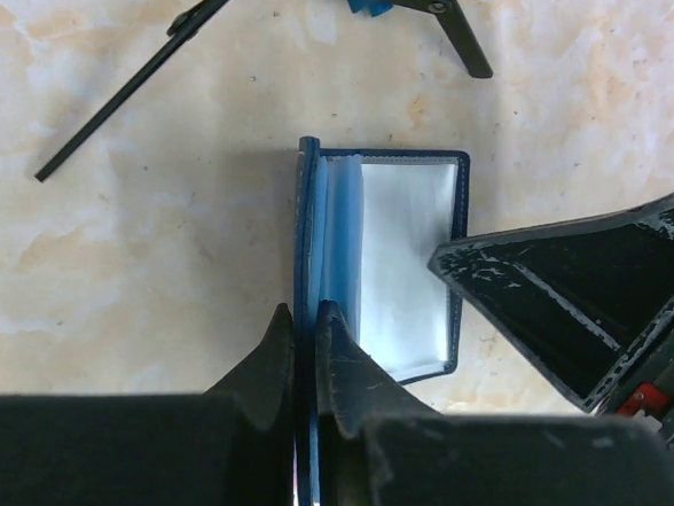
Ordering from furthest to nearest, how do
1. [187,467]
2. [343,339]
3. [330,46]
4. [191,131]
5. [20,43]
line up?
[330,46] → [191,131] → [20,43] → [343,339] → [187,467]

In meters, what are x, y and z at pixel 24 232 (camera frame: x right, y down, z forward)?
(-0.099, -0.007, 0.150)

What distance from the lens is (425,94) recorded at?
0.220 m

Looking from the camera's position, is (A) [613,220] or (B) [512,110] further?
(B) [512,110]

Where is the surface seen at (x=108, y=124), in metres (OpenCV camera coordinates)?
(-0.075, -0.042, 0.158)

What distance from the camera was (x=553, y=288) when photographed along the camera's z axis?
17.7cm

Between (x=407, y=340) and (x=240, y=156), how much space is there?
4.29 inches

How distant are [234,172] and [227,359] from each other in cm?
7.1

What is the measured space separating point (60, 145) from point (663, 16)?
33.1 centimetres

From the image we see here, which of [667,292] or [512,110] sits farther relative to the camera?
[512,110]

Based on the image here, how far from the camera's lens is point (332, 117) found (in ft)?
0.652

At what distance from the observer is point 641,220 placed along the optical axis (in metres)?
0.153

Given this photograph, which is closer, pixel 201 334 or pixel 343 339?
pixel 343 339

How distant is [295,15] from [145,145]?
76mm

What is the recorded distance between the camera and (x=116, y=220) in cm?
16.3

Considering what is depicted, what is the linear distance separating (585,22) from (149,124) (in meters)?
0.231

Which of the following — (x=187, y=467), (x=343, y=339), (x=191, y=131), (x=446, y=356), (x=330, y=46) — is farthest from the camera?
(x=446, y=356)

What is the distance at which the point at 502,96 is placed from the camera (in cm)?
24.2

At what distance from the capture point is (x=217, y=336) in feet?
0.610

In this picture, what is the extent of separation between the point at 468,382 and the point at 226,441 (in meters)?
0.239

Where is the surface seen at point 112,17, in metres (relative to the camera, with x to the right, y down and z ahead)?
(-0.073, -0.076, 0.155)

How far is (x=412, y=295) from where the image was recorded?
0.219 meters

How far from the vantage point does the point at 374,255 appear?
20.5cm
